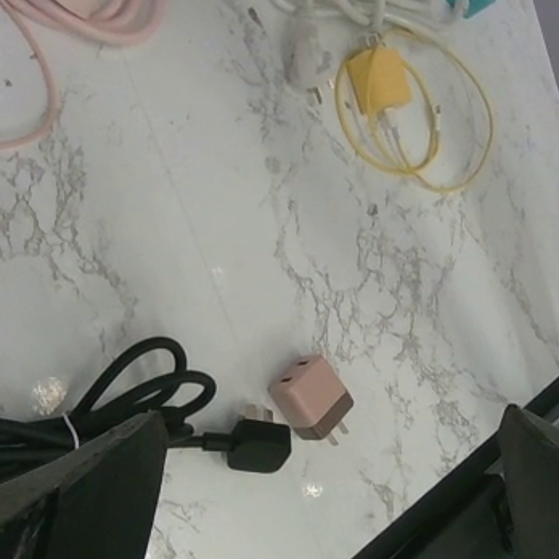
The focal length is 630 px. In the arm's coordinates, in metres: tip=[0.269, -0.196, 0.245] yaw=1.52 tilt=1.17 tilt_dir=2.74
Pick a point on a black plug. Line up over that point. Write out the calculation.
Black plug: at (257, 447)
Spot straight below the gripper: (53, 439)
Offset right in the image ≈ 0.110 m
Offset up in the image ≈ -0.004 m
Image right, in the arm's axes = (cos(yaw), sin(yaw)) = (cos(1.52), sin(1.52)) = (0.051, 0.999)
Image up, in the arm's axes = (-sin(yaw), cos(yaw)) = (-0.999, 0.051)
Move = offset right × image right + offset up × image up = 0.110 × (0.051, 0.999) + (-0.004) × (-0.999, 0.051) = (0.010, 0.110) m
Target = tip + move = (0.269, -0.196) + (0.010, 0.110) = (0.279, -0.086) m
Length of the move = √(0.010² + 0.110²) = 0.110 m
Lined up before moving (within 0.02 m)? 0.110 ≥ 0.02, so no
